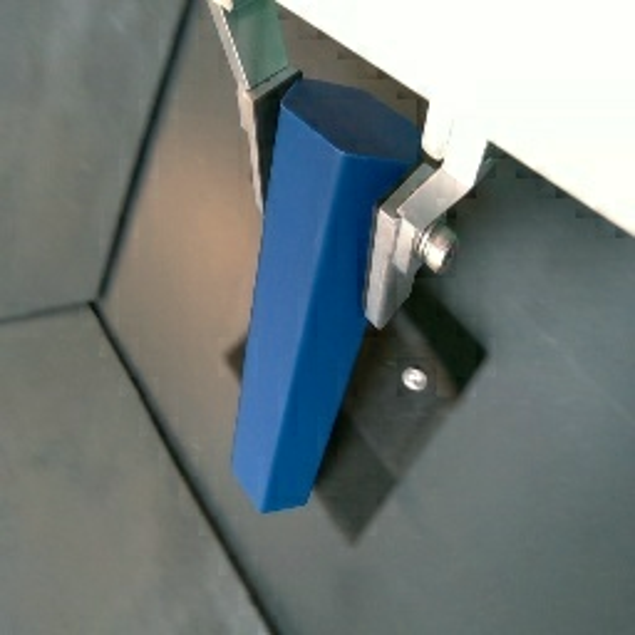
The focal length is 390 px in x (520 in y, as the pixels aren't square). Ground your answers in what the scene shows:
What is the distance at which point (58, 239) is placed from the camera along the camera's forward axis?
357 mm

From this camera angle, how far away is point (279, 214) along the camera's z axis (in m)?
0.13

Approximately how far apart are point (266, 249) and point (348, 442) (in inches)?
5.06

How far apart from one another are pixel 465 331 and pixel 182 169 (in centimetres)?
23.7

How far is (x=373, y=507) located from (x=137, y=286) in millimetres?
260

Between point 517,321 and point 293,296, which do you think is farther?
point 517,321

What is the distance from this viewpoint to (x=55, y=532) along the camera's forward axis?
1.044 ft

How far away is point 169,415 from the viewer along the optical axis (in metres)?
0.35

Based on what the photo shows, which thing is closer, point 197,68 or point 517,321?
point 517,321

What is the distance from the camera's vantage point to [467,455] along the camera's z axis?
0.21 metres

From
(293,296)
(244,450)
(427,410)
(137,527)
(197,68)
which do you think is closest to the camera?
(293,296)

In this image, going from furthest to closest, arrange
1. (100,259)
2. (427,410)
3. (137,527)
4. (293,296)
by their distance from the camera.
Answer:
(100,259) > (137,527) > (427,410) > (293,296)

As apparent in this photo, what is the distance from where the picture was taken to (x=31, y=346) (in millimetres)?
380

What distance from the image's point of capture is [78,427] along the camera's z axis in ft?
1.15

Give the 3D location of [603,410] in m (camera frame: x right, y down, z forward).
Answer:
(0.138, 0.033, 0.180)

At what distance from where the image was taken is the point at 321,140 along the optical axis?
113mm

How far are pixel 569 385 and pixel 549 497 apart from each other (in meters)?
0.04

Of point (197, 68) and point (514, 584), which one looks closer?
point (514, 584)

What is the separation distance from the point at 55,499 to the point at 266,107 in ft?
1.08

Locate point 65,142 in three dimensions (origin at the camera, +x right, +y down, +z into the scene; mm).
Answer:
(-206, -111, 323)

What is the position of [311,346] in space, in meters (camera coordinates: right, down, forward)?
(0.000, 0.008, 0.146)

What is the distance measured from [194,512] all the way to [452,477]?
0.21 meters

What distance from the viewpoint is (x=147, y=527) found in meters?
0.32
